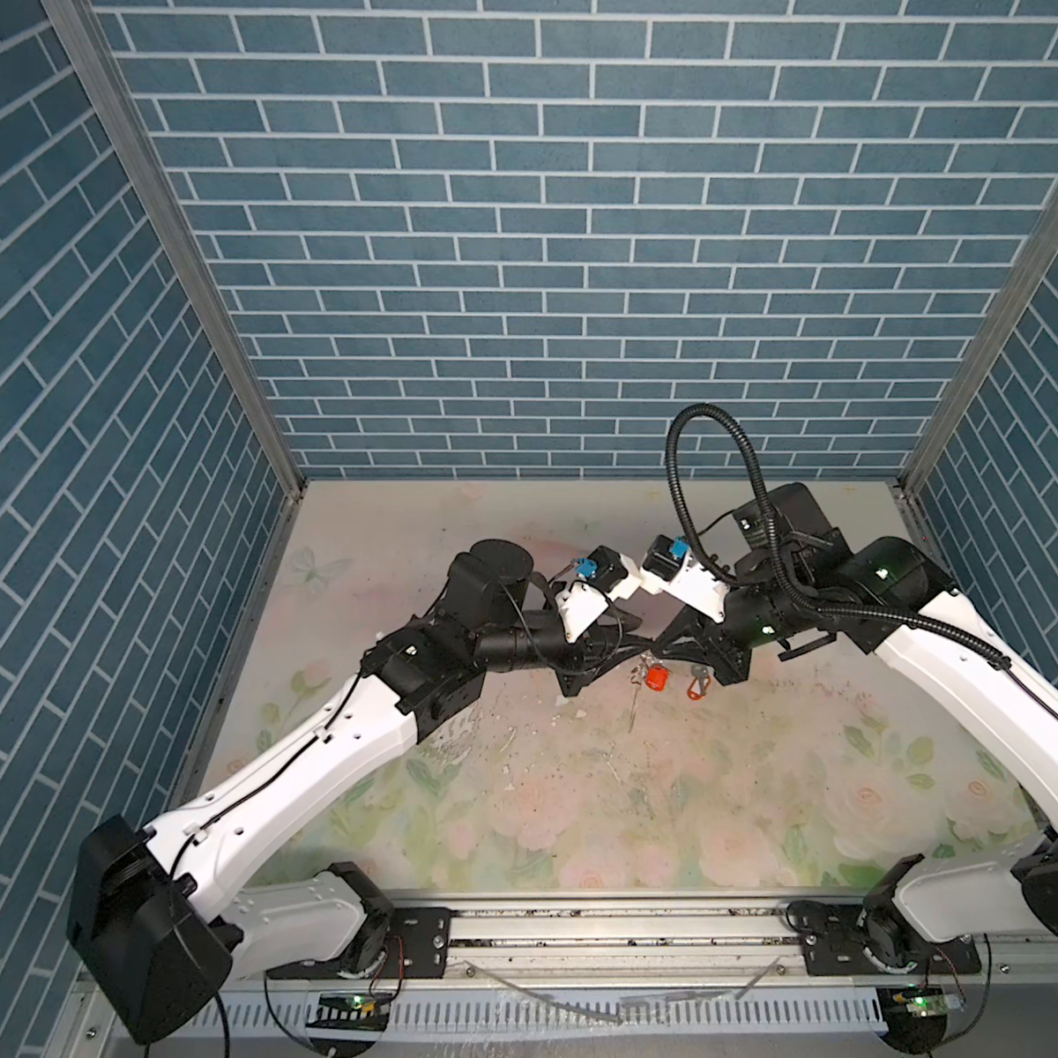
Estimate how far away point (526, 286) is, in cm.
97.0
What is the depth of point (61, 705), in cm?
70.8
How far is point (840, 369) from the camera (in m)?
1.09
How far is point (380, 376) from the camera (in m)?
1.09
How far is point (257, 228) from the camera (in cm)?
90.3
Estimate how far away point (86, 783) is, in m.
0.74
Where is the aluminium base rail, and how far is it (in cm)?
(488, 942), 76.6 cm
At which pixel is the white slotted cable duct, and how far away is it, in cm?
(411, 1016), 71.3 cm
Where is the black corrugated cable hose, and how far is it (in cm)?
(826, 610), 50.3 cm
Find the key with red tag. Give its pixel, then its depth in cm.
(697, 689), 95.7 cm
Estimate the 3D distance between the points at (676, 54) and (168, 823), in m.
0.89
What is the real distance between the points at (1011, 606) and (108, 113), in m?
1.39
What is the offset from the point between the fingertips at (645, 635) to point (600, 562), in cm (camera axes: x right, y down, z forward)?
-5.1, -8.1, -10.3
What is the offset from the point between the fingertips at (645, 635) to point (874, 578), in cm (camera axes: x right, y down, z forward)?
15.1, -7.2, -19.7
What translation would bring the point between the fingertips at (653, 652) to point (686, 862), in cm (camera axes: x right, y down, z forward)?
5.5, 28.5, 12.4
